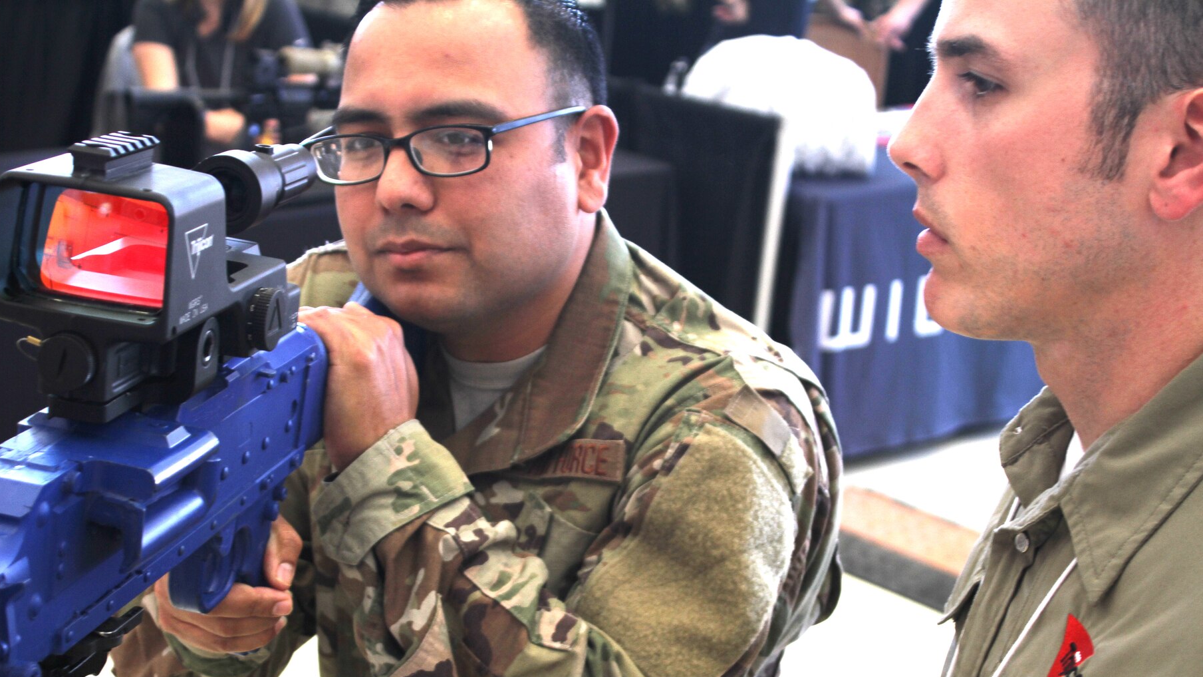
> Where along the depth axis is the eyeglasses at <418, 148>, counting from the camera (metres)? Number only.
1.40
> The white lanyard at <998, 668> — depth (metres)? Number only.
1.23
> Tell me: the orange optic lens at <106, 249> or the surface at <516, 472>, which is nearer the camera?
orange optic lens at <106, 249>
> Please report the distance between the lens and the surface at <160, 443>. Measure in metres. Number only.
1.13
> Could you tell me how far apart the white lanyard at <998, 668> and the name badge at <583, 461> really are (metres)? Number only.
0.34
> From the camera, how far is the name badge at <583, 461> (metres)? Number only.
1.43
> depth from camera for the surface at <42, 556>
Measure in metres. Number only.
1.09
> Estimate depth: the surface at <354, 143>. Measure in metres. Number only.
1.43
